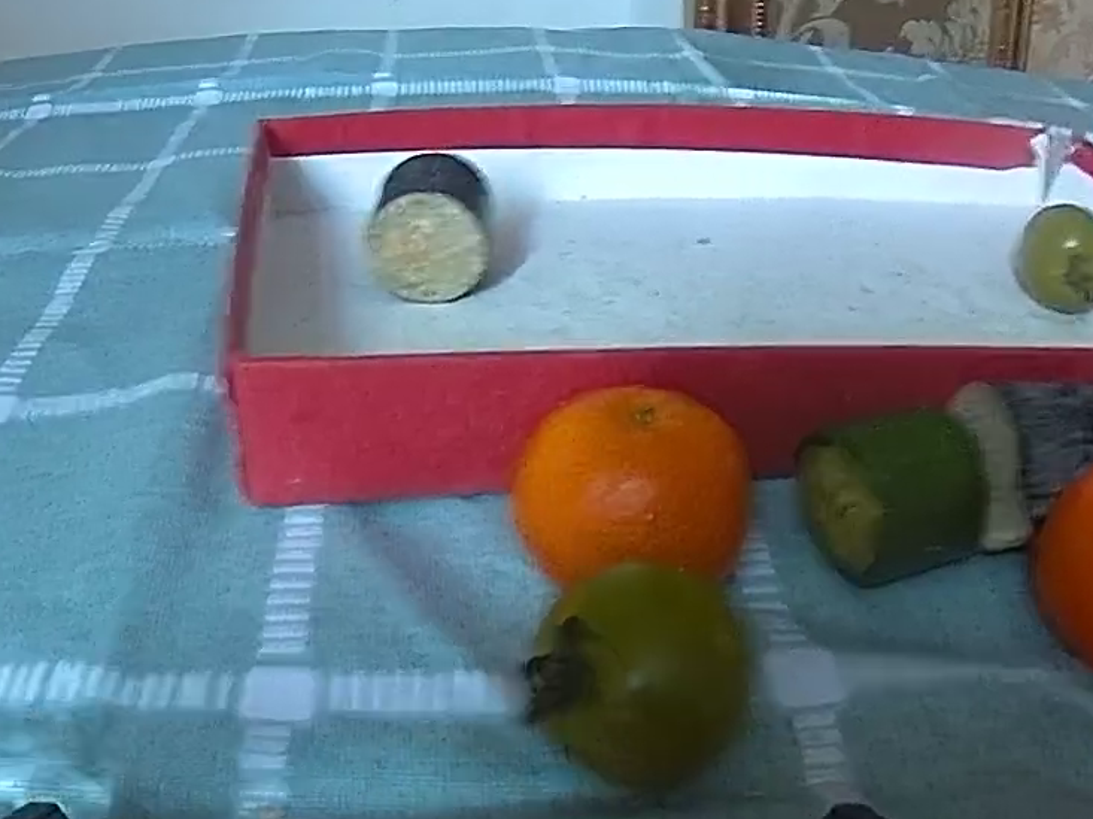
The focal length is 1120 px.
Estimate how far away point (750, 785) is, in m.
0.167
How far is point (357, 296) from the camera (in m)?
0.309
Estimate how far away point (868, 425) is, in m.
0.201
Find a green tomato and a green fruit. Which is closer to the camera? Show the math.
Green tomato: pixel (1069, 248), depth: about 29.9 cm
Green fruit: pixel (638, 672), depth: about 15.5 cm
Depths: 15.5 < 29.9
Closer: green fruit
